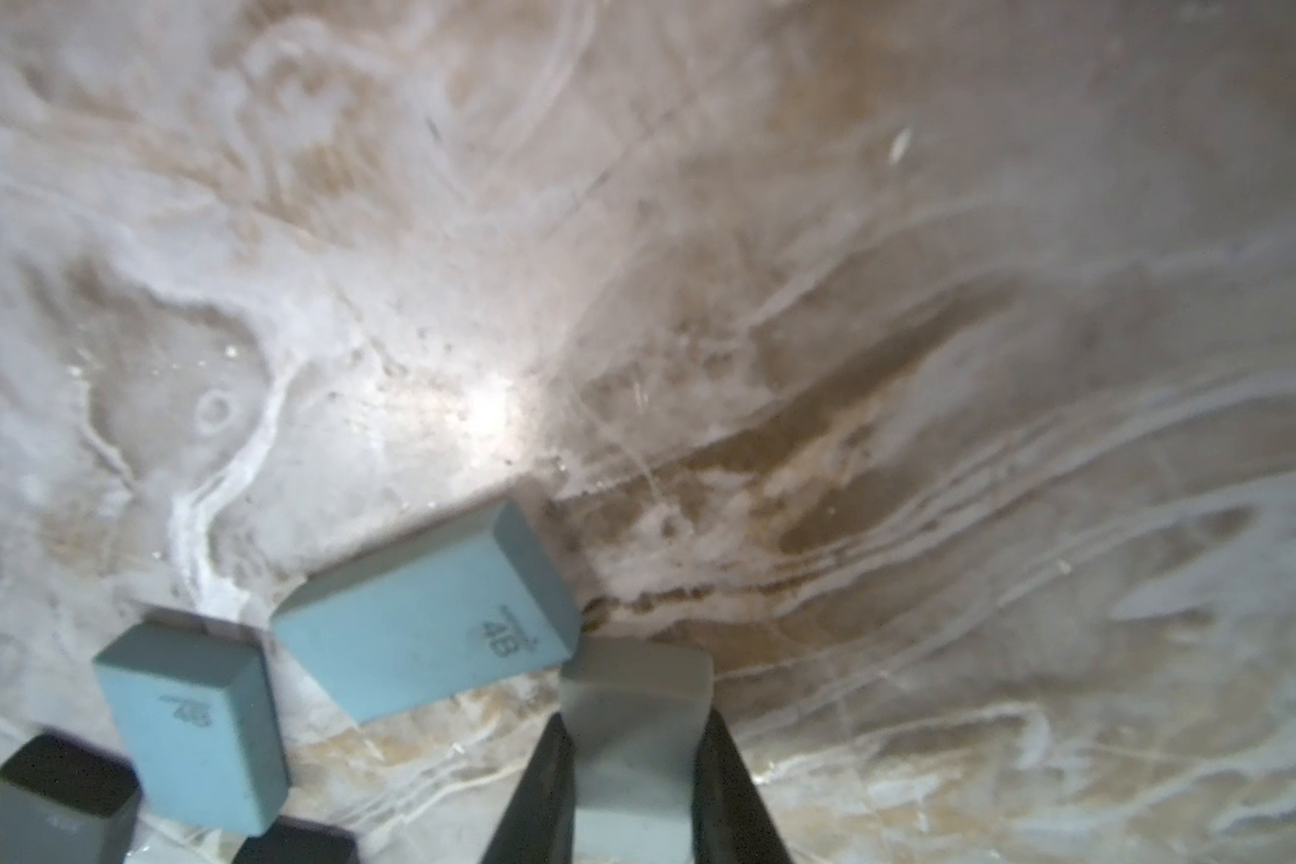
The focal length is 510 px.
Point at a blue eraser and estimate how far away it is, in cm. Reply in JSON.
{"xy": [452, 611], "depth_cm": 7.7}
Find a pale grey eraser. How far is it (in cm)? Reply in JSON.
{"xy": [633, 686], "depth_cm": 8.2}
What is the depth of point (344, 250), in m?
0.07
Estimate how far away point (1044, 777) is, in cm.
9.4
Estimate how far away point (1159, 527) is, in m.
0.07
